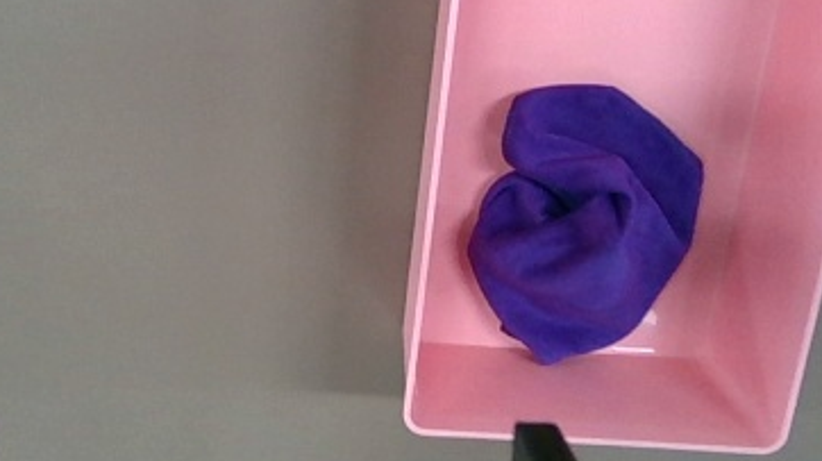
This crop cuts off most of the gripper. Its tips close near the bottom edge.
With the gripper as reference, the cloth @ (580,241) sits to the right.
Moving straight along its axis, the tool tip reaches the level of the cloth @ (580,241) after 39.0 centimeters.
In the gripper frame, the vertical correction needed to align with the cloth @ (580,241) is 6.3 centimeters down.
